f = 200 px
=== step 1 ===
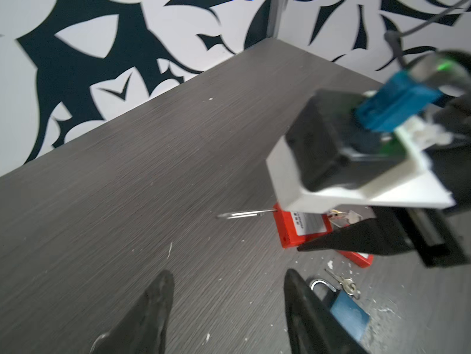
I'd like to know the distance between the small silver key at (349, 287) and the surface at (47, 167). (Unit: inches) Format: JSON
{"estimate_in": 22.2}
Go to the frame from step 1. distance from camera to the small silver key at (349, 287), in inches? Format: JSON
{"estimate_in": 11.3}
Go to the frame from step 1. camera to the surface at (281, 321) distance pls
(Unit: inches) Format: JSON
{"estimate_in": 10.4}
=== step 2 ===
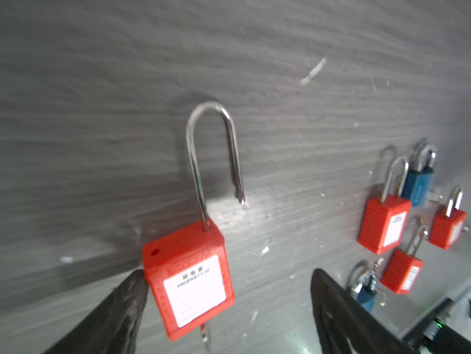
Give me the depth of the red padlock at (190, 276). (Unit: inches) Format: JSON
{"estimate_in": 3.7}
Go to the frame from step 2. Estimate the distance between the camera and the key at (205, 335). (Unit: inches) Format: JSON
{"estimate_in": 5.4}
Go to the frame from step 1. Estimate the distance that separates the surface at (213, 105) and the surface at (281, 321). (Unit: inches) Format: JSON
{"estimate_in": 16.9}
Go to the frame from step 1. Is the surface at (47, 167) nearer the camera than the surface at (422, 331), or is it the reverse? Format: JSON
{"estimate": "surface at (422, 331)"}
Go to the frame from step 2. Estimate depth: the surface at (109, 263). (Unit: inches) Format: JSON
{"estimate_in": 3.8}
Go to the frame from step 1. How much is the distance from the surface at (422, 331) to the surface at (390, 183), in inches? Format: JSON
{"estimate_in": 12.2}
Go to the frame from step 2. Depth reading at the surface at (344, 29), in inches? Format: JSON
{"estimate_in": 4.9}
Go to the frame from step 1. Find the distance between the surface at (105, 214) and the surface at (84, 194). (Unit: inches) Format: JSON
{"estimate_in": 2.5}
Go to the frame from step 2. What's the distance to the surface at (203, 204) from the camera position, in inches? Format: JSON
{"estimate_in": 4.3}
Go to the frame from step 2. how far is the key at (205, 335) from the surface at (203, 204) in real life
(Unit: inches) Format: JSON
{"estimate_in": 3.6}
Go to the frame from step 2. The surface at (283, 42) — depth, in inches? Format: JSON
{"estimate_in": 4.2}
